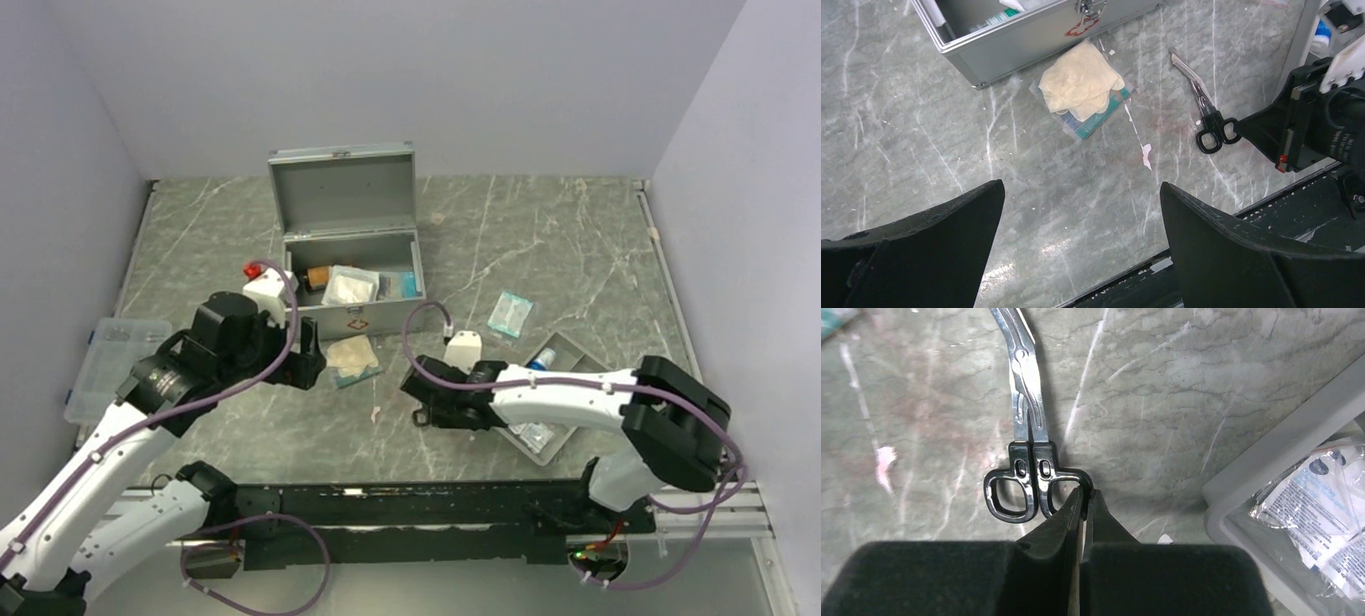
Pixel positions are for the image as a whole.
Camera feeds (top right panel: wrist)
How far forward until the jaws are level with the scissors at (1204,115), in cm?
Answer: Approximately 19cm.
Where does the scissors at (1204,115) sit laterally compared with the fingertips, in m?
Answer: Right 0.15m.
